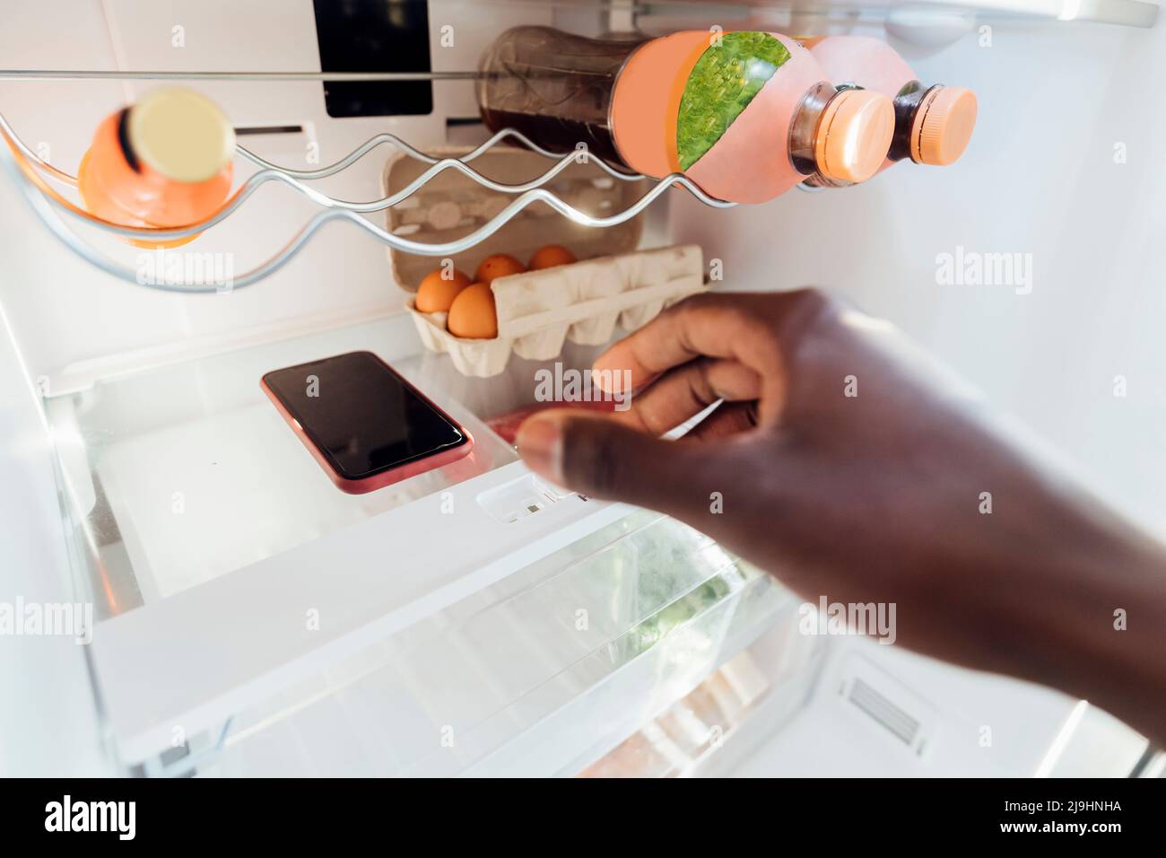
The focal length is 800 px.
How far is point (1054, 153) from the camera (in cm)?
49.1
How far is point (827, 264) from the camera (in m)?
0.619
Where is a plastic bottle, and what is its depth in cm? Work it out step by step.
Pixel: (688, 108)
Edge pixels: (482, 76), (887, 135)
Size in the image = √((887 - 482)² + (135 - 76)²) = 409 px
Actual size ≈ 23.9 cm
Distance from the camera = focal length × actual size / size in the image = 800 × 23.9 / 409 = 46.7 cm
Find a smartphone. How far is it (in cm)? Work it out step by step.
Pixel: (365, 422)
Edge pixels: (263, 380), (463, 457)
Size in the image = √((463 - 263)² + (457 - 380)²) = 214 px
Actual size ≈ 13.6 cm
Distance from the camera = focal length × actual size / size in the image = 800 × 13.6 / 214 = 50.8 cm
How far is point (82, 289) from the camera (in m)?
0.548
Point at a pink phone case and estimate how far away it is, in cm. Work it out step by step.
Pixel: (385, 474)
Edge pixels: (275, 408), (466, 455)
Size in the image = √((466 - 275)² + (455 - 408)²) = 197 px
Actual size ≈ 11.5 cm
Distance from the camera = focal length × actual size / size in the image = 800 × 11.5 / 197 = 46.7 cm
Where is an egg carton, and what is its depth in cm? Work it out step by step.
Pixel: (570, 307)
Edge pixels: (426, 346), (703, 265)
Size in the image = √((703 - 426)² + (346 - 265)²) = 289 px
Actual size ≈ 21.2 cm
Distance from the camera = focal length × actual size / size in the image = 800 × 21.2 / 289 = 58.7 cm
